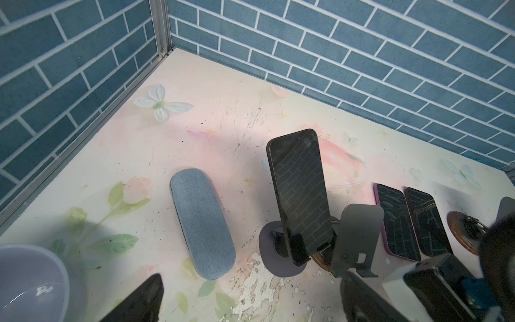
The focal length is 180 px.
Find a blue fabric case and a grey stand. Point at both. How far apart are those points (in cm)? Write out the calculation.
Blue fabric case: pixel (204, 227), depth ~ 25.5 cm
Grey stand: pixel (362, 217), depth ~ 25.5 cm
Difference across the image ~ 22.3 cm
Depth difference = 25.5 - 25.5 = 0.0 cm
Straight-line distance = sqrt(difference across the image**2 + depth difference**2) = sqrt(22.3**2 + 0.0**2) = 22.3 cm
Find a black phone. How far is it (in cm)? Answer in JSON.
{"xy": [430, 230], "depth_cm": 38.4}
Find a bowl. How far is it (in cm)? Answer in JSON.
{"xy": [41, 286], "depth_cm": 20.0}
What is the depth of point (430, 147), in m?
0.567
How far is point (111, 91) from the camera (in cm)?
41.9
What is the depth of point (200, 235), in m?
0.248
